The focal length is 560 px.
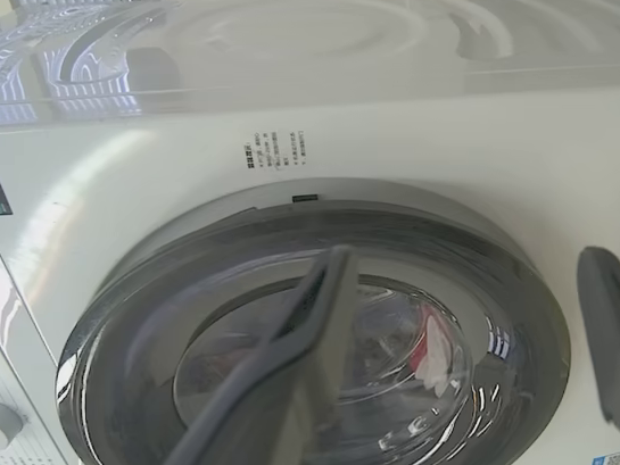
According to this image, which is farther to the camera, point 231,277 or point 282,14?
point 282,14

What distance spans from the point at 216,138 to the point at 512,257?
23.4 centimetres

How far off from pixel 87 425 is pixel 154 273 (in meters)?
0.181

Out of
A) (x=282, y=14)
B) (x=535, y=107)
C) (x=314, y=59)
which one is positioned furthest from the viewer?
(x=282, y=14)

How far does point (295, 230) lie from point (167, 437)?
0.274 metres

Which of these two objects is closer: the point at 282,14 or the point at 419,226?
the point at 419,226

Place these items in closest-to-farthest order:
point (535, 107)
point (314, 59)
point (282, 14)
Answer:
point (535, 107) < point (314, 59) < point (282, 14)

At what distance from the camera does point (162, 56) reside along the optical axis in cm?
49.7

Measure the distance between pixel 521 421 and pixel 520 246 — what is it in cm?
21.3

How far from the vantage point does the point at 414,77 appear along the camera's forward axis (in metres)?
0.419

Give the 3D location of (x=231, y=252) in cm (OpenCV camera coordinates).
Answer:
(-5.3, 1.4, 42.7)

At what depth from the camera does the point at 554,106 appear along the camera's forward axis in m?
0.389

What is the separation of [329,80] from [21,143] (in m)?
0.211

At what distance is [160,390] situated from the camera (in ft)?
1.773

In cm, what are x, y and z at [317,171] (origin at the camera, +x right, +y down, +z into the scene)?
(0.6, -4.6, 42.7)

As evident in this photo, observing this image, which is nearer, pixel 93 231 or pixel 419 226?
pixel 419 226

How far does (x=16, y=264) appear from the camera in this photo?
1.604 feet

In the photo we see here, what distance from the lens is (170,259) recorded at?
1.413ft

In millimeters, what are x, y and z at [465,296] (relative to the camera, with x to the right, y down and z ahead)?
(131, 55, 467)

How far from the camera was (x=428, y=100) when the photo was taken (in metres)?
0.391

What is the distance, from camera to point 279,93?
41.6 cm

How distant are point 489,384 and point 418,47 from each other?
34.2 centimetres

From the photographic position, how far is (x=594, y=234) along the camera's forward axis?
0.462 m
